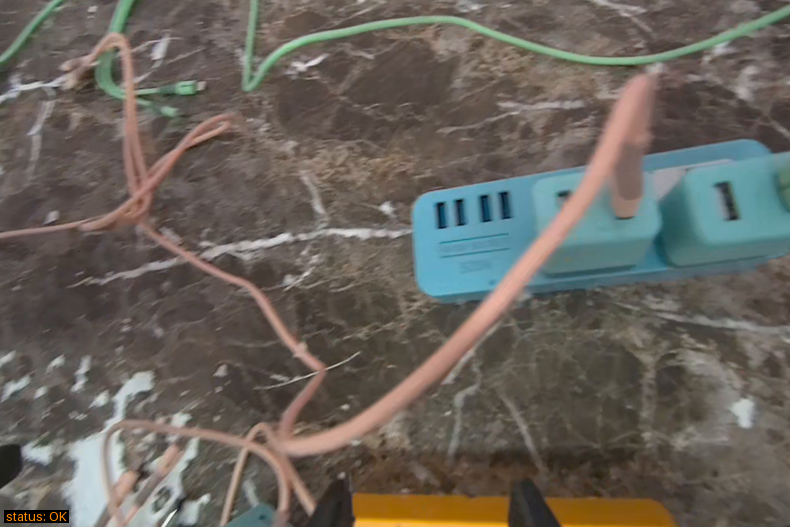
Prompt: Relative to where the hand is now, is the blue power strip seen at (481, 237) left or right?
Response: Right

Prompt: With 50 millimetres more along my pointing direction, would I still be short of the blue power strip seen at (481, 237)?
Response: Yes

